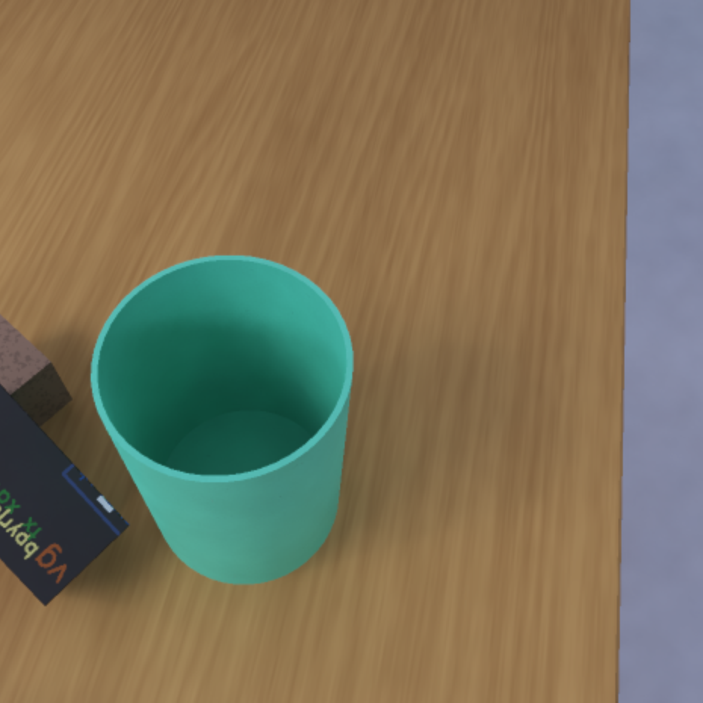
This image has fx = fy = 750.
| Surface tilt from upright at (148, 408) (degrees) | 0° |
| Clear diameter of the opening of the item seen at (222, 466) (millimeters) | 81 mm |
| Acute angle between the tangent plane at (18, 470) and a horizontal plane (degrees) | 31° |
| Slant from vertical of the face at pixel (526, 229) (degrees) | 90° |
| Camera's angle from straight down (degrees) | 31° |
